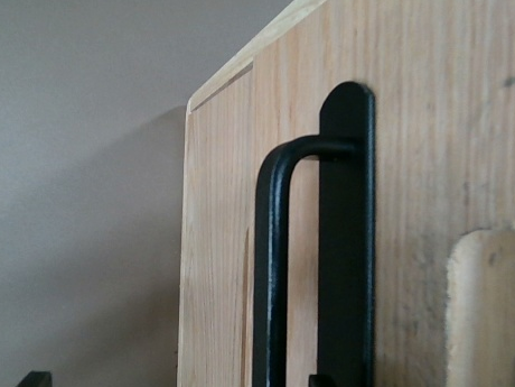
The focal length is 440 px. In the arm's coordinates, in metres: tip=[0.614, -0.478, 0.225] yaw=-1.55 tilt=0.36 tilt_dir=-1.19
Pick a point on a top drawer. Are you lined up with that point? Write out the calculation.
Top drawer: at (217, 236)
Going straight down, the gripper lands at: (106, 271)
Gap right in the image ≈ 0.067 m
Gap up in the image ≈ 0.035 m
Image right, in the arm's axes = (cos(yaw), sin(yaw)) = (cos(-1.55), sin(-1.55)) = (0.021, -1.000)
Image up, in the arm's axes = (-sin(yaw), cos(yaw)) = (1.000, 0.021)
Move = gap right × image right + gap up × image up = 0.067 × (0.021, -1.000) + 0.035 × (1.000, 0.021) = (0.036, -0.066) m
Goal = tip + move = (0.614, -0.478) + (0.036, -0.066) = (0.650, -0.544) m
Length of the move = √(0.036² + (-0.066)²) = 0.075 m
Lined up (within 0.02 m)? 0.075 ≥ 0.02, so no
